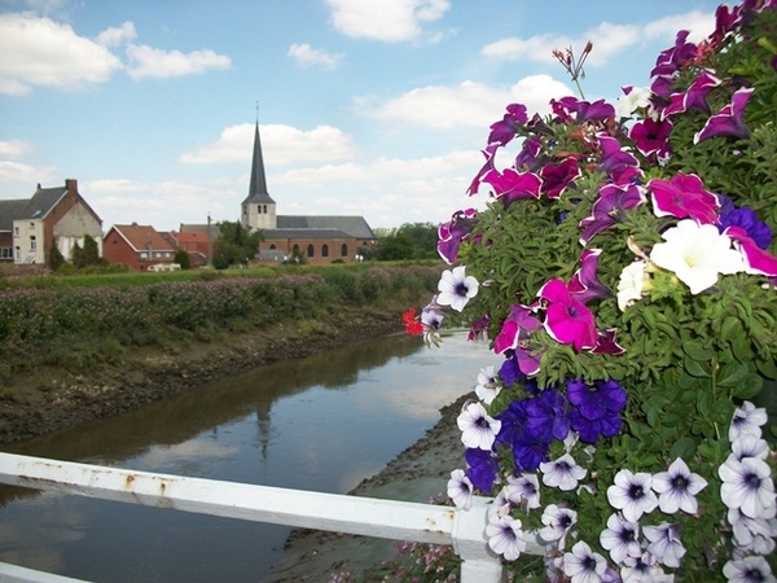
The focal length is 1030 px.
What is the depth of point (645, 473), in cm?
95.5
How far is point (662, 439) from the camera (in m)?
0.956
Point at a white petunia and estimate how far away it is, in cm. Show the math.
Location: (697, 254)
Opposite edges: (654, 245), (743, 264)
Size in pixels = sqrt((743 - 654)^2 + (264 - 245)^2) = 91 px
Actual size ≈ 8.4 cm
Depth = focal length * actual size / size in pixels = 1030 * 8.4 / 91 = 95.1 cm
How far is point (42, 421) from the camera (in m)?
1.168
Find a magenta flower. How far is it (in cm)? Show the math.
Location: (567, 316)
Opposite edges: (545, 284), (588, 347)
Size in pixels = sqrt((588 - 545)^2 + (347 - 284)^2) = 76 px
Actual size ≈ 7.1 cm
Depth = focal length * actual size / size in pixels = 1030 * 7.1 / 76 = 96.2 cm
